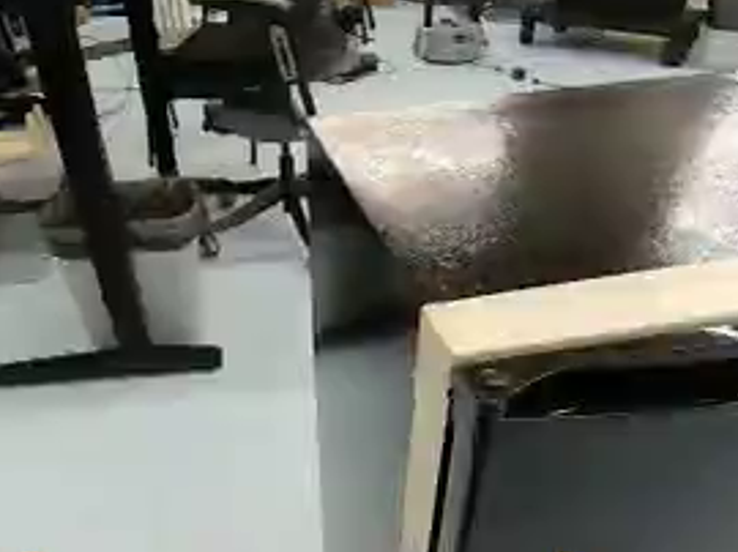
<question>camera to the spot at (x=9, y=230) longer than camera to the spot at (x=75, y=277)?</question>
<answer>Yes.</answer>
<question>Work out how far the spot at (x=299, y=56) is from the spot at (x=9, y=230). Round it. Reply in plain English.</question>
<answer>My estimate is 1.2 m.</answer>
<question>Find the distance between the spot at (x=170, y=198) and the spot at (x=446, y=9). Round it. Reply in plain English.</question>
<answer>It's about 3.5 m.</answer>
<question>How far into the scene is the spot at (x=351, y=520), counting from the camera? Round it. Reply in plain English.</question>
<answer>Depth: 0.7 m.</answer>
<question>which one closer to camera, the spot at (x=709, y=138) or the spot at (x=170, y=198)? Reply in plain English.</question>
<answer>It looks like the spot at (x=709, y=138) is nearer.</answer>
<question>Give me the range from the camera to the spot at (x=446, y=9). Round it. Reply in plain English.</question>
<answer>Close to 4.6 m.</answer>
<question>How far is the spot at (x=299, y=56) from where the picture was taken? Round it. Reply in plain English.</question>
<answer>1.7 m.</answer>
